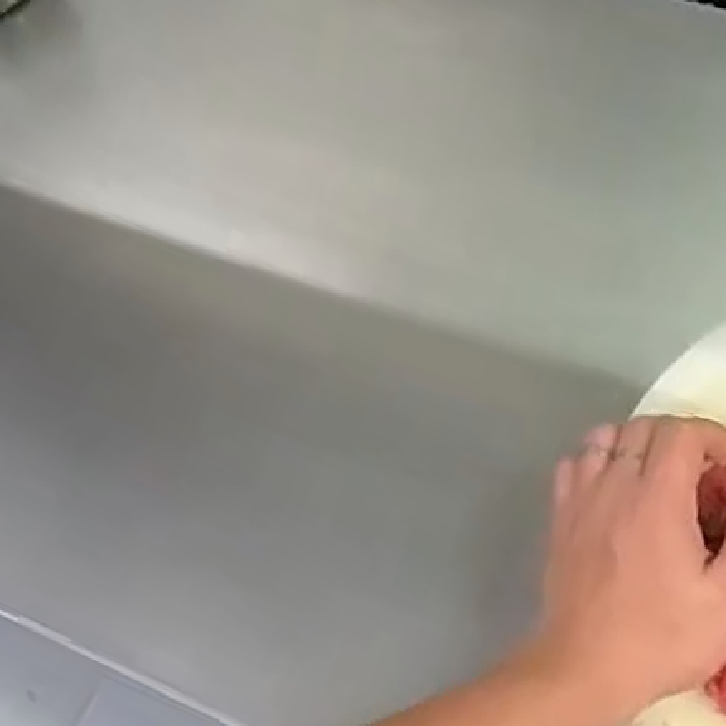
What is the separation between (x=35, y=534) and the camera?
1.17 m

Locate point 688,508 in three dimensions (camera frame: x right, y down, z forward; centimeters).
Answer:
(14.7, 6.5, 44.2)

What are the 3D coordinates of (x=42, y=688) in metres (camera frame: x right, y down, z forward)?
(-0.492, 0.497, 1.491)

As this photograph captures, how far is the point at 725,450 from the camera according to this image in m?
0.49

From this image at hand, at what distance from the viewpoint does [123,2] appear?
1062 millimetres

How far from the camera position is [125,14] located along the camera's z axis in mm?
1075

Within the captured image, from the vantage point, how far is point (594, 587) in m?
0.44

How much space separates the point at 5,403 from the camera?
1.07 m

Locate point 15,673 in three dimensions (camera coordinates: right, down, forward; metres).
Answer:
(-0.531, 0.473, 1.485)

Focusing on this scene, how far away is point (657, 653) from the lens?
1.379 ft

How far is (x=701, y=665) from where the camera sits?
0.42 metres

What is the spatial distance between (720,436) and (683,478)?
0.04 m

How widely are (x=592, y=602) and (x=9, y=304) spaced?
0.78 m

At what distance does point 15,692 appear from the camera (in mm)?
1492

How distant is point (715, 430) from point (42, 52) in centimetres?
80.7
